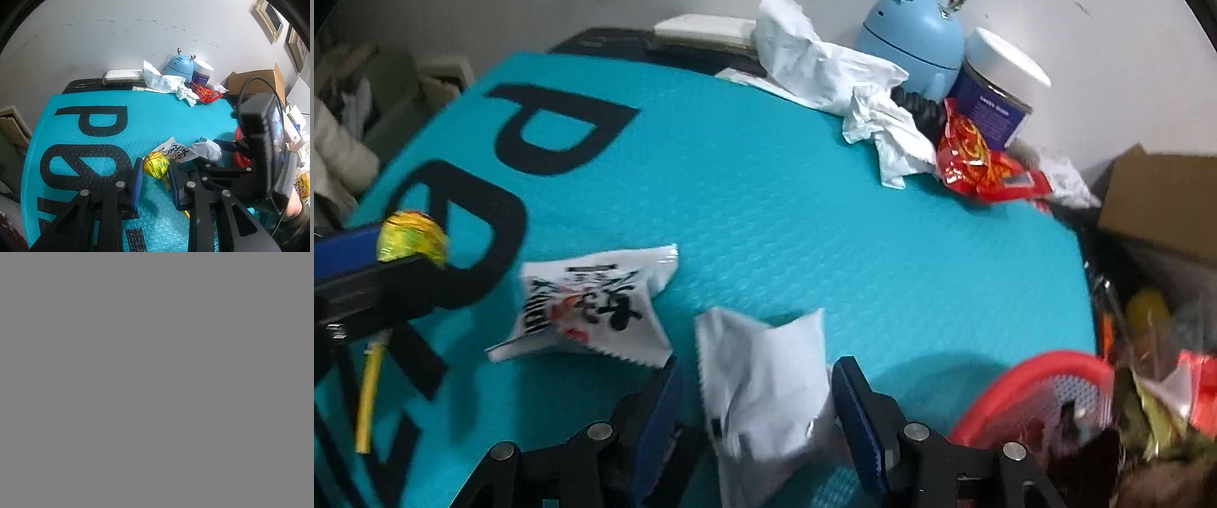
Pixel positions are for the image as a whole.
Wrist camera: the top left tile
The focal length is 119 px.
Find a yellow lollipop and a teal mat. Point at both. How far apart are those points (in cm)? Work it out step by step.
Yellow lollipop: at (156, 167), depth ~ 10.6 cm
Teal mat: at (147, 120), depth ~ 24.7 cm
Difference across the image ~ 5.8 cm
Depth difference = 24.7 - 10.6 = 14.1 cm
Straight-line distance = sqrt(difference across the image**2 + depth difference**2) = sqrt(5.8**2 + 14.1**2) = 15.2 cm
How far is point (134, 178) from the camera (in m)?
0.087
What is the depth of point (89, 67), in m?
0.302
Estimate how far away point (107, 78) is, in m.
0.293
